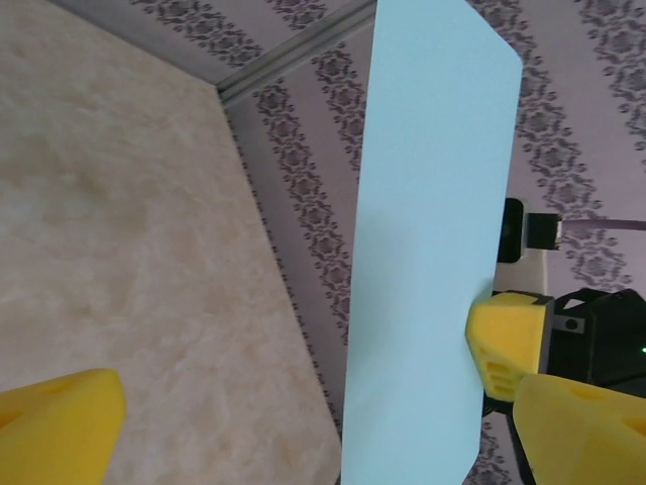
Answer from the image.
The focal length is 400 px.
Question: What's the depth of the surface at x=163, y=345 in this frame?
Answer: Around 40.8 cm.

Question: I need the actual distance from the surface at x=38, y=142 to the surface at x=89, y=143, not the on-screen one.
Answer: Around 5.6 cm, point to point.

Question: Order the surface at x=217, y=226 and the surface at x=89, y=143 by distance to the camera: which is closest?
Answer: I'd say the surface at x=89, y=143.

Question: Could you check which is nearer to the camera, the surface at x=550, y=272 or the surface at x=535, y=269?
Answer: The surface at x=535, y=269 is closer to the camera.

